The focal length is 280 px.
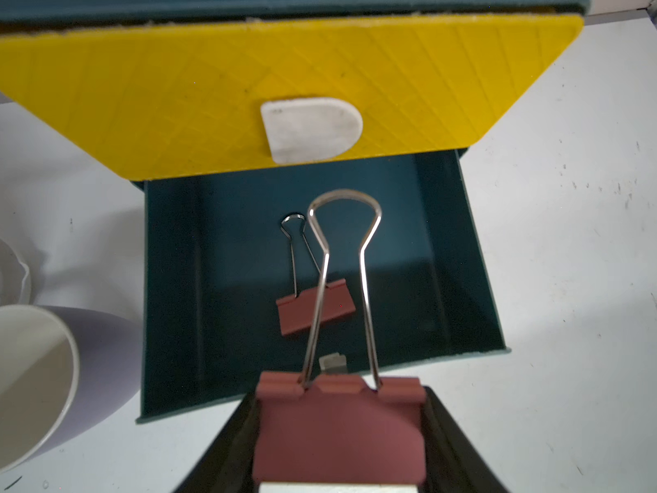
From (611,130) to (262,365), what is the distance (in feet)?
1.631

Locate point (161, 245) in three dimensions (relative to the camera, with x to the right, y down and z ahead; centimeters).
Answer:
(-9.4, -0.1, 16.1)

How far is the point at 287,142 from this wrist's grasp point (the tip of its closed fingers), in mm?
89

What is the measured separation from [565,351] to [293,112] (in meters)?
0.348

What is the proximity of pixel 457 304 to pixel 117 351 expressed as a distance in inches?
9.50

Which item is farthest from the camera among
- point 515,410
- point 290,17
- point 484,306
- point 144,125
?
point 515,410

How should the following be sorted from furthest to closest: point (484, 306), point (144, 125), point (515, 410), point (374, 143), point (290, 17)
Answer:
point (515, 410), point (484, 306), point (374, 143), point (144, 125), point (290, 17)

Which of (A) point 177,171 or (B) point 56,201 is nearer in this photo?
(A) point 177,171

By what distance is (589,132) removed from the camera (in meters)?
0.343

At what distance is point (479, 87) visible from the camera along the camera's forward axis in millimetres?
104

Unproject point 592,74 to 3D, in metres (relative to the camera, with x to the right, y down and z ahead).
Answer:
(0.371, -0.225, 0.366)

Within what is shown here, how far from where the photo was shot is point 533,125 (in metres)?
0.341

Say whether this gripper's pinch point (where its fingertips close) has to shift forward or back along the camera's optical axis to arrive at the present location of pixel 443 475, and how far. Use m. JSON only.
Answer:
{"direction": "back", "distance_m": 0.028}

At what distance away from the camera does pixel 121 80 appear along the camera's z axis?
3.37 inches

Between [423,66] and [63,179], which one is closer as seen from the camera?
[423,66]

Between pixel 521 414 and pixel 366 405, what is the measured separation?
27.6 cm

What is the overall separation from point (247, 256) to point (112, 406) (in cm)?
13.7

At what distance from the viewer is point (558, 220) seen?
12.26 inches

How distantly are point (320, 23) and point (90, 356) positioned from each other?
0.689ft

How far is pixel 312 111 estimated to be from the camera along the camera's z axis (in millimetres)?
93

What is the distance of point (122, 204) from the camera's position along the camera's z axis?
0.965 feet

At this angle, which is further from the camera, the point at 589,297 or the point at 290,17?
the point at 589,297

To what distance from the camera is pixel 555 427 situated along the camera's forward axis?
260 millimetres

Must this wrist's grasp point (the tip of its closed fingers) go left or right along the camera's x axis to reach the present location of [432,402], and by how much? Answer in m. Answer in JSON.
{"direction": "right", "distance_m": 0.027}

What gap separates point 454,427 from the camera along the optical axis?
0.073 metres

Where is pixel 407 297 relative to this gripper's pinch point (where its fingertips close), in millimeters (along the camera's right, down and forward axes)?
(57, -12, 115)

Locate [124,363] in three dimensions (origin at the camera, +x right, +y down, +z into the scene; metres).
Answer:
(-0.146, 0.079, 0.208)
